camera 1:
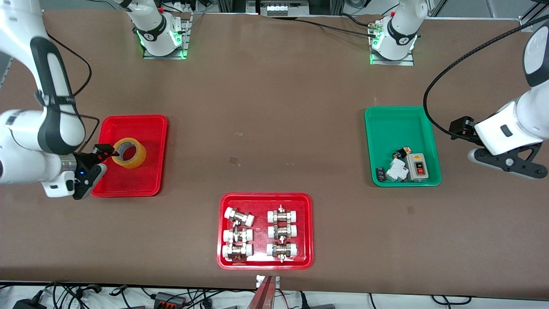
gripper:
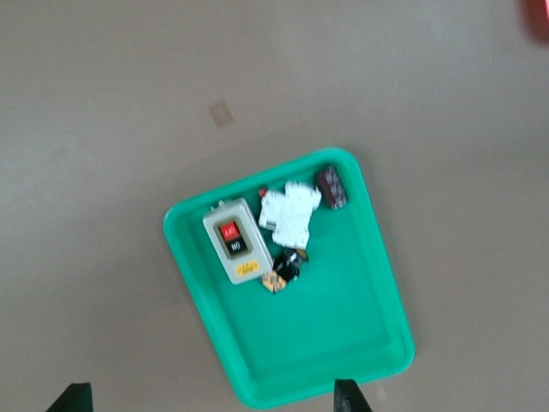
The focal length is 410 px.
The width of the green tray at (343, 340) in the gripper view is 26.2 centimetres.
